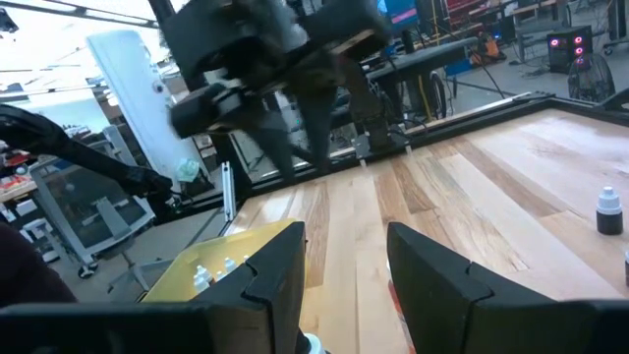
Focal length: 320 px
Question: The yellow bin at (x=206, y=254) is on the left or the right of the end effector?
Answer: Left

Question: The white cap at (x=610, y=207) is on the left or the right of the end effector?
Answer: Right

Question: Approach-axis distance from fingertips to the yellow bin at (x=206, y=254), please.
Answer: 0.296 m

Question: Tell me how far into the scene the white cap at (x=610, y=207) sits, measured from the camera.
Answer: 0.308 m

Question: Based on the wrist camera, what up or down move of the end effector aligns it with the yellow bin at (x=206, y=254)?
Answer: Down by 0.208 m

